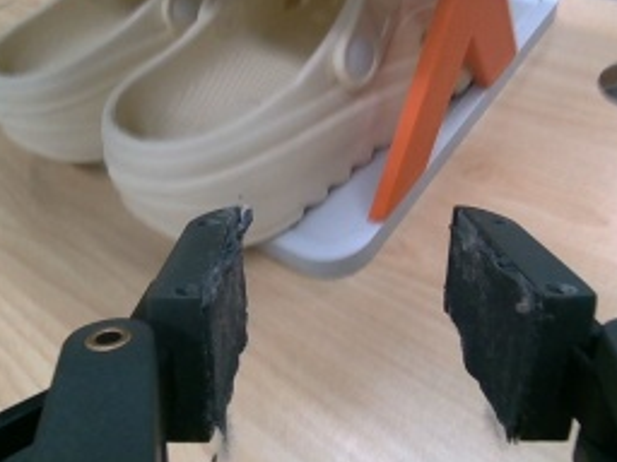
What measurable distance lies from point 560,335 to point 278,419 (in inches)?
5.13

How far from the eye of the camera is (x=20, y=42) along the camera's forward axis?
0.268 meters

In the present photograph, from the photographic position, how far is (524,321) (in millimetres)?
75

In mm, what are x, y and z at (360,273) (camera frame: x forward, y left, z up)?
(219, -21, -17)

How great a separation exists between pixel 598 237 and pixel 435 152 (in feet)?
0.254

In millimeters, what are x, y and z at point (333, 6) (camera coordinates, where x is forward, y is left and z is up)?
(280, -14, 122)

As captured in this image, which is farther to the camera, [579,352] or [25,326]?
[25,326]

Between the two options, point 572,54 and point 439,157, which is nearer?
point 439,157

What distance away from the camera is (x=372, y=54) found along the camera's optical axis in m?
0.207

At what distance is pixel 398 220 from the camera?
0.231 meters

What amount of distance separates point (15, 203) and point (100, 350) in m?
0.246

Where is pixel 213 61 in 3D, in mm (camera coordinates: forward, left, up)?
(241, 44, 79)

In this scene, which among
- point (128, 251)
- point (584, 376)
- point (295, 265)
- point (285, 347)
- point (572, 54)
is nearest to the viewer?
point (584, 376)

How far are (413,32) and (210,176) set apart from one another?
0.109 m

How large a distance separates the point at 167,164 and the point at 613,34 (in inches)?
10.91

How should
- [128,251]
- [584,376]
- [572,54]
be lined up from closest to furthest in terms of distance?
[584,376] < [128,251] < [572,54]

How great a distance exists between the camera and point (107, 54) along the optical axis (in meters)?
0.239

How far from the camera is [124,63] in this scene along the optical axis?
0.246m

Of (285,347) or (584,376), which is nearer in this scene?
(584,376)

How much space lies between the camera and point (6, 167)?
0.973 feet

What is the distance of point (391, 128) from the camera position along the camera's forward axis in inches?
9.46

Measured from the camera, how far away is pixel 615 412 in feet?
0.211
